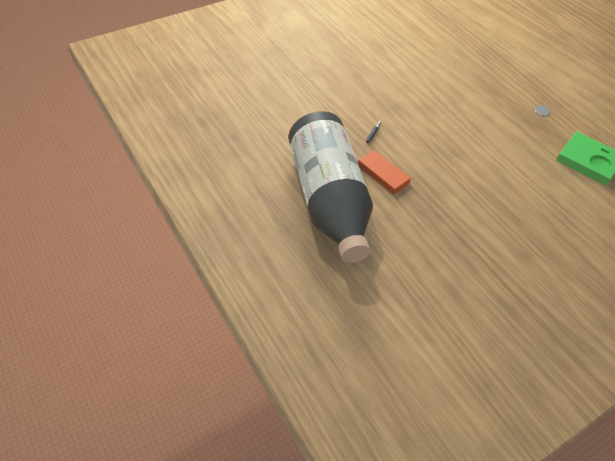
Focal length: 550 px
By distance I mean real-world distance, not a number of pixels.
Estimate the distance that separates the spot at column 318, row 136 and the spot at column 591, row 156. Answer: 35.2cm
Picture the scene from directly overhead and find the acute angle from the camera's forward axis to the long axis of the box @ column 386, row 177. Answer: 44 deg
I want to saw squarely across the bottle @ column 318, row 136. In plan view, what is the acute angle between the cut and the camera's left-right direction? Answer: 15 deg
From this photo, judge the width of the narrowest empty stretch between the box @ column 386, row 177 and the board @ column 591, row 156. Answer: 19.8cm
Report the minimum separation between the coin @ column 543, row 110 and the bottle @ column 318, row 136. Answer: 28.5cm
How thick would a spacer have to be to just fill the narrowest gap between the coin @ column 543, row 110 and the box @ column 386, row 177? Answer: 23.4cm
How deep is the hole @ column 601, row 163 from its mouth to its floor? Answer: 0.5cm
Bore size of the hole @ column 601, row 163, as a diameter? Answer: 2.8cm
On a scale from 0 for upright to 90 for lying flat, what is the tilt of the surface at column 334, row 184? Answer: 77 deg
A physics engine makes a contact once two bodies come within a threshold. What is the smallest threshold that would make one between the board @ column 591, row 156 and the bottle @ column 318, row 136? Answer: 26.6cm
